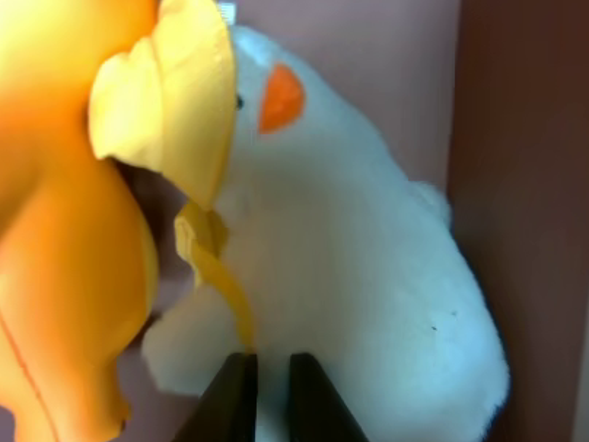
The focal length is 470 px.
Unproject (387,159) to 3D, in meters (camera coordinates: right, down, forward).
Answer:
(0.022, -0.015, 0.116)

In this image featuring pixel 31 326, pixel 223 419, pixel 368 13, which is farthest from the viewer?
pixel 368 13

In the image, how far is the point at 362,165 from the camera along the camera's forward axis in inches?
4.31

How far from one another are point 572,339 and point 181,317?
7.6cm

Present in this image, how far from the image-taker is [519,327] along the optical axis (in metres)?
0.099

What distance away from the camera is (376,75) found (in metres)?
0.149

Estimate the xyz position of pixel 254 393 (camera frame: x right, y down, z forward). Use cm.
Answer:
(-0.8, 3.2, 8.8)

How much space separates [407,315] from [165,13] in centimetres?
8.4

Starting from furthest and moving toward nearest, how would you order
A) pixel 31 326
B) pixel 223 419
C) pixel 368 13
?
pixel 368 13, pixel 31 326, pixel 223 419

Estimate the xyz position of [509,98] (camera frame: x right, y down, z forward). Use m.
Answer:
(0.050, -0.029, 0.112)

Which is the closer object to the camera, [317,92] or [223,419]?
[223,419]

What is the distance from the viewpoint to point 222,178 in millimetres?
107

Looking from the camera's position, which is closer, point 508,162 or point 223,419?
point 223,419

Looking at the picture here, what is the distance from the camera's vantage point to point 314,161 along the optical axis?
0.107 m

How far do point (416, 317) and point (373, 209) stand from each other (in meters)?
0.025

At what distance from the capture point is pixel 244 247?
10.6cm

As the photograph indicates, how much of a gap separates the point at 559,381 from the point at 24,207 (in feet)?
0.345

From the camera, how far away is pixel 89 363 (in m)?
0.105

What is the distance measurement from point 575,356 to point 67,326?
0.097 meters

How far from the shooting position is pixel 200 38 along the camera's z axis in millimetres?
99

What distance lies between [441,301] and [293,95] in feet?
0.183

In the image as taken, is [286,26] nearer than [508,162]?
No

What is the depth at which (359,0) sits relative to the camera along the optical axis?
0.146 metres
